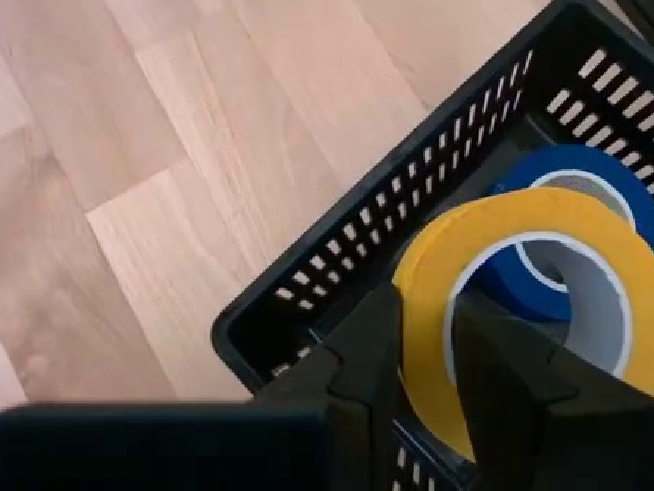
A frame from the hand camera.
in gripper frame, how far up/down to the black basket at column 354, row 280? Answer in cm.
2.6 cm down
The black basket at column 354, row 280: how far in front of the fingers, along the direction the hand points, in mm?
64 mm
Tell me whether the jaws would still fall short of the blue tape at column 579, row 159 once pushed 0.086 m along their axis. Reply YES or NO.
NO
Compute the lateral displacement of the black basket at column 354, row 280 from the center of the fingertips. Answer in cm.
2.1 cm left
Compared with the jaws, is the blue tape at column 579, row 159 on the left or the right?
Right
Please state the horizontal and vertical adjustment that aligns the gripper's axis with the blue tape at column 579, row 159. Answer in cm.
5.4 cm right / 2.1 cm up
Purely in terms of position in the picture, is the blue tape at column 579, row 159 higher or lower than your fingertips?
Higher
